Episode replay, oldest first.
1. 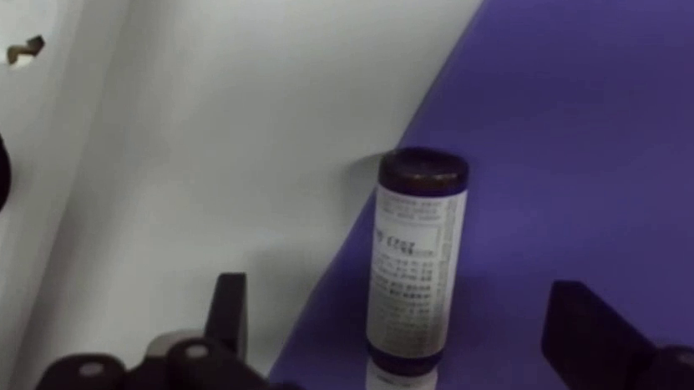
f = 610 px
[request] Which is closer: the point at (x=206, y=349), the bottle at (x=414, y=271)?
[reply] point at (x=206, y=349)
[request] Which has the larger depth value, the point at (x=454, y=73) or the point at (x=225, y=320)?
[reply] point at (x=454, y=73)
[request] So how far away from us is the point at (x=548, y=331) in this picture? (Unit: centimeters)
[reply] 16.5
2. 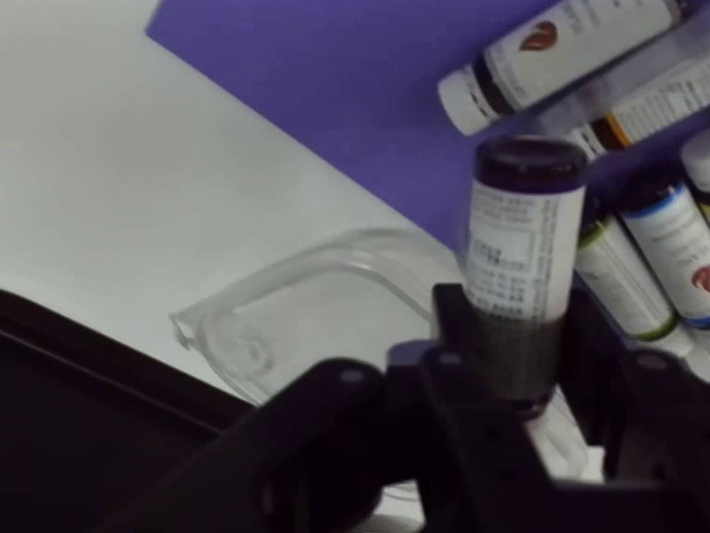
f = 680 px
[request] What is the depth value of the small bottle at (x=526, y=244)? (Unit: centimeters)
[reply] 14.7
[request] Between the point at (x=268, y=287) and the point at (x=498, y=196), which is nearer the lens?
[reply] point at (x=498, y=196)
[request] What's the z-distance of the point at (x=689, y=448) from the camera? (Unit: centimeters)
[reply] 9.3
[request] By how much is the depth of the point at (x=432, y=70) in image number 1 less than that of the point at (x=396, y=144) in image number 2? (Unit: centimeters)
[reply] 8.8
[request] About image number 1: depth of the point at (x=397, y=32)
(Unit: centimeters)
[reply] 17.1
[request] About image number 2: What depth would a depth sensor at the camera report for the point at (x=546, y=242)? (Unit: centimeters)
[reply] 14.7
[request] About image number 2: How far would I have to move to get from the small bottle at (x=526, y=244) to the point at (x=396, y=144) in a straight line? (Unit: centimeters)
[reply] 12.5
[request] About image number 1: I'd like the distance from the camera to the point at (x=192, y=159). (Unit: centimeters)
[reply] 18.1
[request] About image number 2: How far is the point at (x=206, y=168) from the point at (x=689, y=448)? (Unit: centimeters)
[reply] 22.9
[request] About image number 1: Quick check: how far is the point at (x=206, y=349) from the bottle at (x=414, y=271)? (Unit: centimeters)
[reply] 7.1
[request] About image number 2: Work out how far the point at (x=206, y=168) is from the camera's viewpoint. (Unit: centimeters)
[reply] 28.5
